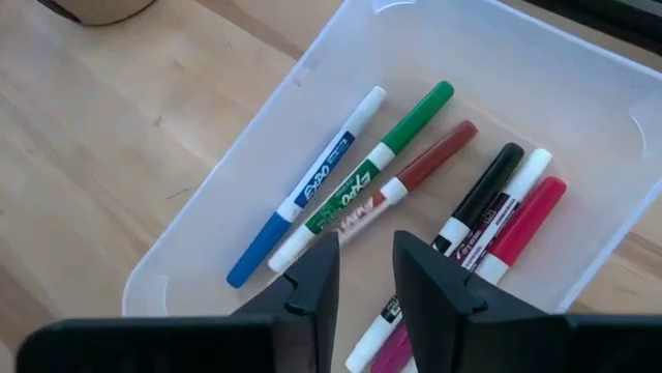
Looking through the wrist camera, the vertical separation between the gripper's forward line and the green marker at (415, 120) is 27 millimetres up.
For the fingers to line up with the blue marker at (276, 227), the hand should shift 44 millimetres to the left.
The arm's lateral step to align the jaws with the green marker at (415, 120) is 29 millimetres to the right.
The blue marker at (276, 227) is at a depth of 180 millimetres.
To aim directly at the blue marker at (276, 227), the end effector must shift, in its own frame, down.
